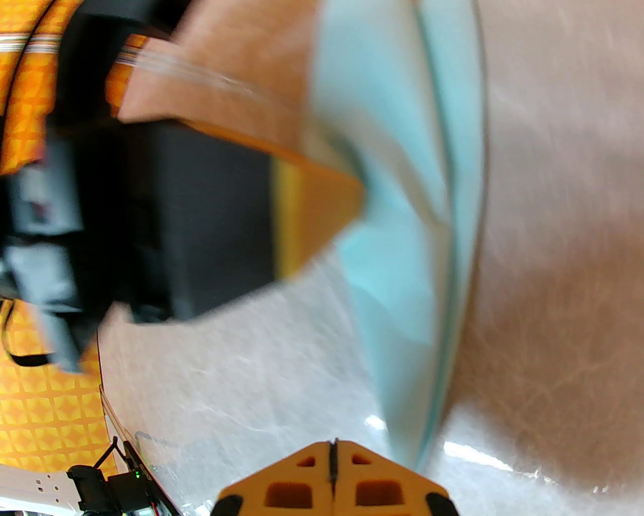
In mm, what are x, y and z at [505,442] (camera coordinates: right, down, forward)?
(61, 56, 92)

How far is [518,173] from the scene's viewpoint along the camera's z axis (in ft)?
0.30

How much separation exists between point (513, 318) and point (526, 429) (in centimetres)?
3.9

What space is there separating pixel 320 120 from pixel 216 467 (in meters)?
0.25

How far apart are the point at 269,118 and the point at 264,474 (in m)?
0.17

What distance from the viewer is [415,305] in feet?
0.38

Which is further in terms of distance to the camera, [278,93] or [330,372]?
[278,93]

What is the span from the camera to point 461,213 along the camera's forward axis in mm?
105

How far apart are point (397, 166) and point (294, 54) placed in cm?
10.8

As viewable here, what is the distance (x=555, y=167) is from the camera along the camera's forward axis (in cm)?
8.2

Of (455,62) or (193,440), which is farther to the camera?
(193,440)

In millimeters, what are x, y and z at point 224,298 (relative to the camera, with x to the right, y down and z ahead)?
(-30, 6, 95)

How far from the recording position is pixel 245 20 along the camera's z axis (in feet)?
0.66

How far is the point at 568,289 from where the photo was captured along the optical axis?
0.08 m

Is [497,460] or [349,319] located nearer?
[497,460]

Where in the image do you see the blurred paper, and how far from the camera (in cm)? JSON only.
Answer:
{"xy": [403, 252], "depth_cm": 11.7}

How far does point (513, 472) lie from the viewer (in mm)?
88

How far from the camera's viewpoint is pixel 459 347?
0.347 feet
